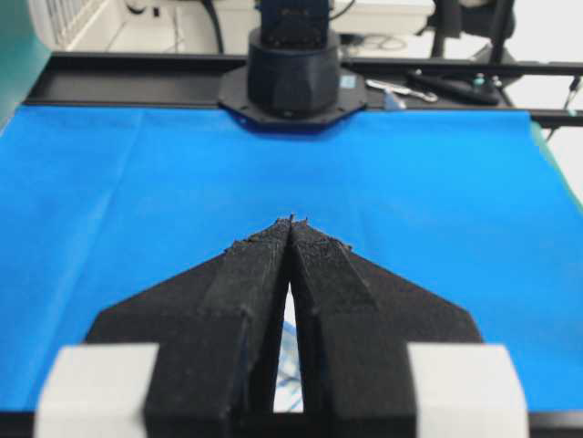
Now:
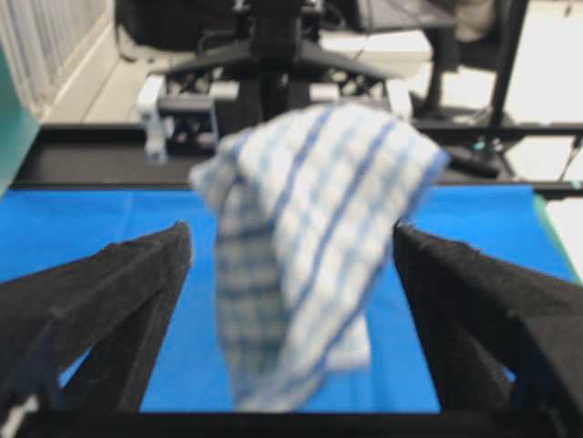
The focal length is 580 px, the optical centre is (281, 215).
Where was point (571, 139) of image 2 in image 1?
[570, 79]
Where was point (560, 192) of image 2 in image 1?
[557, 119]
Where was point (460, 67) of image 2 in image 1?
[462, 34]
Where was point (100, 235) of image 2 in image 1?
[111, 145]
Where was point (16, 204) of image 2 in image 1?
[30, 118]
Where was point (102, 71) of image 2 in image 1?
[106, 35]
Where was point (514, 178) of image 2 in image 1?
[512, 107]
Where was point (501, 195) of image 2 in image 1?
[499, 120]
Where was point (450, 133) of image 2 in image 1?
[451, 69]
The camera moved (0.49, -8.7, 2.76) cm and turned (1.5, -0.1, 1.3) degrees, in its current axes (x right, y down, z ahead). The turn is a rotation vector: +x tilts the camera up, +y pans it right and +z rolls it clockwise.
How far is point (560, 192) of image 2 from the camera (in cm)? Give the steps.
Same point in image 1: (557, 119)
Lens distortion: small
Corrected for the turn = (557, 119) rotated by (-1.5, 0.1, -1.3) degrees = (555, 128)
Parallax in y = 128 - 192 = -64 px
Pixels from centre = 128 - 215 = -87 px
Depth = (focal length × move down - pixels from centre × move ahead) / parallax = (580 × (-8.7) - (-87) × 2.76) / (-64) = (-5046 - (-240.12)) / (-64) = -4805.88 / (-64) = 75.1 cm
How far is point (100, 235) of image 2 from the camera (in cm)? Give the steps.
Same point in image 1: (111, 145)
Lens distortion: small
Corrected for the turn = (111, 145) rotated by (-1.5, 0.1, -1.3) degrees = (111, 164)
Parallax in y = 164 - 235 = -71 px
Pixels from centre = 164 - 215 = -51 px
Depth = (focal length × move down - pixels from centre × move ahead) / parallax = (580 × (-8.7) - (-51) × 2.76) / (-71) = (-5046 - (-140.76)) / (-71) = -4905.24 / (-71) = 69.1 cm
